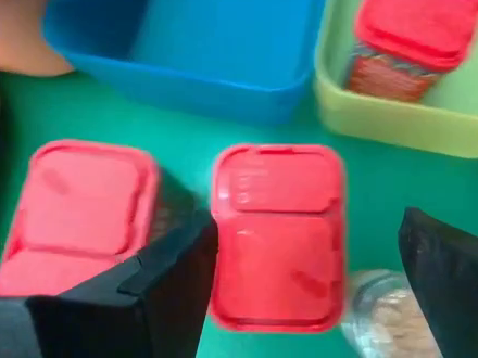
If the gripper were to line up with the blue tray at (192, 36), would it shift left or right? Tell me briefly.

That's left.

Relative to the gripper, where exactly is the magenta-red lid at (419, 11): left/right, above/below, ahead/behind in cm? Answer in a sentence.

Travel 4.9 cm to the right, 6.6 cm up and 6.0 cm forward.

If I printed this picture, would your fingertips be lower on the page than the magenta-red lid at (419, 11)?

Yes.

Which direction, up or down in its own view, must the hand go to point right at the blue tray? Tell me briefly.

Go up to aim at the blue tray.

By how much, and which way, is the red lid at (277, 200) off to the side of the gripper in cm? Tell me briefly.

Estimate: 0.9 cm to the left.

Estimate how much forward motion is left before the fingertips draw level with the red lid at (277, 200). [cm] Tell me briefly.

About 1.7 cm.

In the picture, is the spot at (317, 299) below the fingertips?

Yes.

